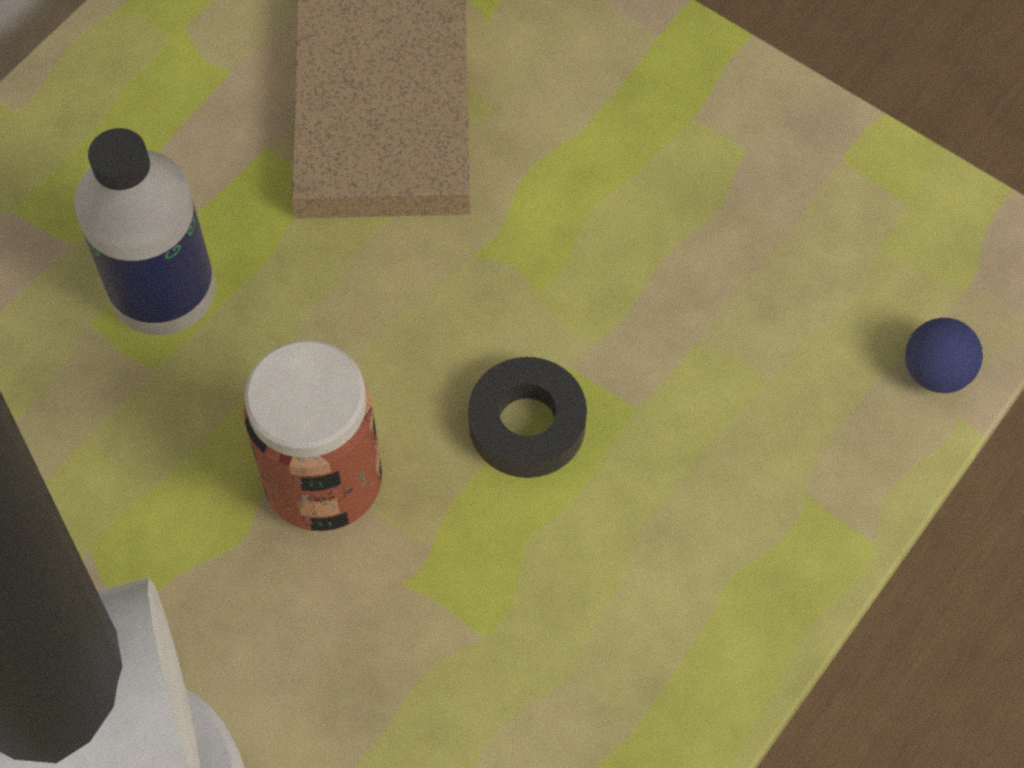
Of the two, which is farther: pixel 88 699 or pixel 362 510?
pixel 362 510

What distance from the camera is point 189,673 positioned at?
1009mm

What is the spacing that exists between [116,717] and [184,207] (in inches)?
13.00

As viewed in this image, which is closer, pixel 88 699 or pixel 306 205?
pixel 88 699

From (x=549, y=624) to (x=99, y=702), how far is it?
0.315 meters

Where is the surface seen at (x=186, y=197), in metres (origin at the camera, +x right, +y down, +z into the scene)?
(-0.174, -0.100, 1.019)

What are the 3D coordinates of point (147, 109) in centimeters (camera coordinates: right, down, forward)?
(-22.4, -16.8, 116.7)

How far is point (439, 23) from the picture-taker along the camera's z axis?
3.825ft

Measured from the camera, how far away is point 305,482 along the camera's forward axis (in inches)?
38.50

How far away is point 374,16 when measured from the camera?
3.832 feet

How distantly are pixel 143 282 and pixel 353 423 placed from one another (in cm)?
17.0

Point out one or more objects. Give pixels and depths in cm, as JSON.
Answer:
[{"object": "jar", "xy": [313, 435], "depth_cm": 94.6}, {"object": "bottle", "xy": [144, 235], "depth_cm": 100.6}]

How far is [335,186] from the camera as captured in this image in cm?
111.4

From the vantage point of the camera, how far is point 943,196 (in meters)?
1.141

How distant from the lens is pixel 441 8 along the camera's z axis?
1171mm

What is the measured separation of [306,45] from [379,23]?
0.154 ft

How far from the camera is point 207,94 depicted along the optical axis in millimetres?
1172
